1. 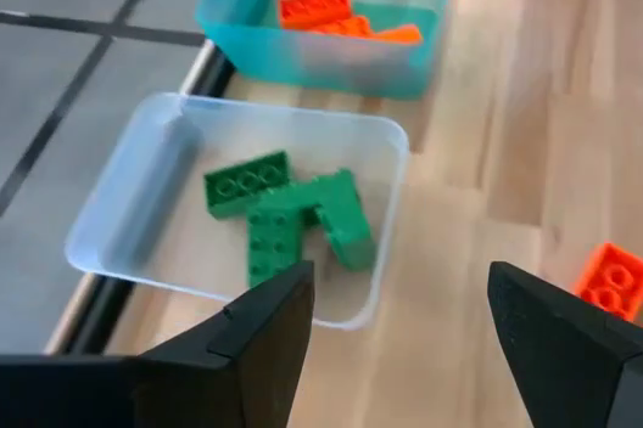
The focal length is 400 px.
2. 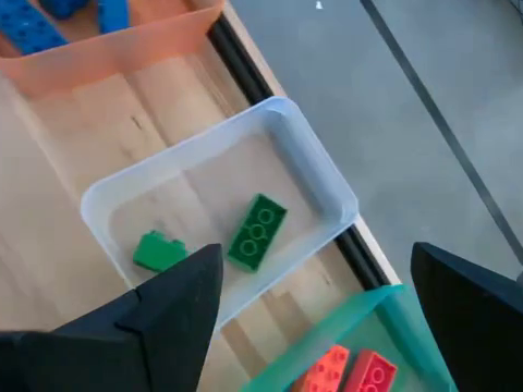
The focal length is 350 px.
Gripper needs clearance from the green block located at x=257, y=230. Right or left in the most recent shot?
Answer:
right
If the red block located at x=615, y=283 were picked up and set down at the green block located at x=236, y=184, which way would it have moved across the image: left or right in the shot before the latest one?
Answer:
left
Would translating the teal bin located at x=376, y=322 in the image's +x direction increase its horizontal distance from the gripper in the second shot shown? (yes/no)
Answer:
Yes.
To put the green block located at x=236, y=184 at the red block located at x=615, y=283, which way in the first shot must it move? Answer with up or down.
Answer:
down
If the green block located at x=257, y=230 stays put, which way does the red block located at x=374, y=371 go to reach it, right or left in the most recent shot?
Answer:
left
